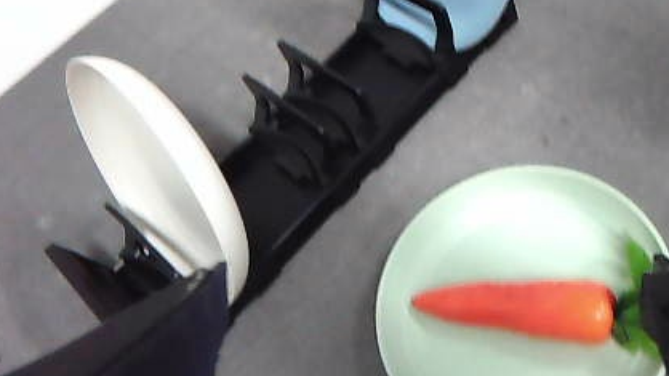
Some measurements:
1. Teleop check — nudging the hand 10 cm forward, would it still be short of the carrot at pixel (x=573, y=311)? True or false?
true
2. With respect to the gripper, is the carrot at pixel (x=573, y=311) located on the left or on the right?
right
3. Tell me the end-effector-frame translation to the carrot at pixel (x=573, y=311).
8.5 cm right, 18.9 cm down and 27.1 cm forward
